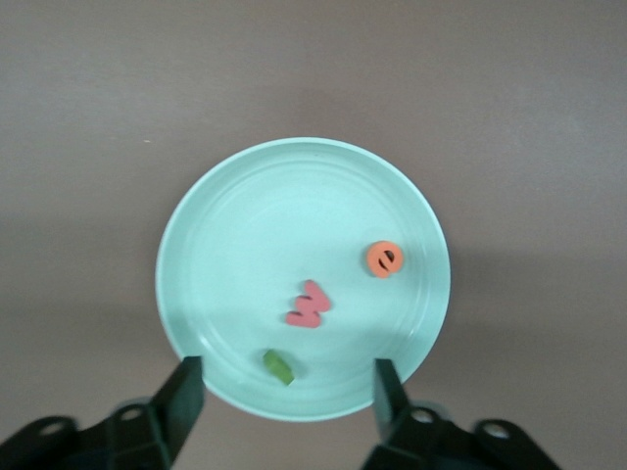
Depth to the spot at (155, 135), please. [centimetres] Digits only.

26.5

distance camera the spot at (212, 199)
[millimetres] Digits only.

256

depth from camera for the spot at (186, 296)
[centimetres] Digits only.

26.9

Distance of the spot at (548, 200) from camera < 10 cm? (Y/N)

N.

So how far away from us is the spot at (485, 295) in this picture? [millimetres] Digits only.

288

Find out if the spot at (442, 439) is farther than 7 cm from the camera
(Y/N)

Y.

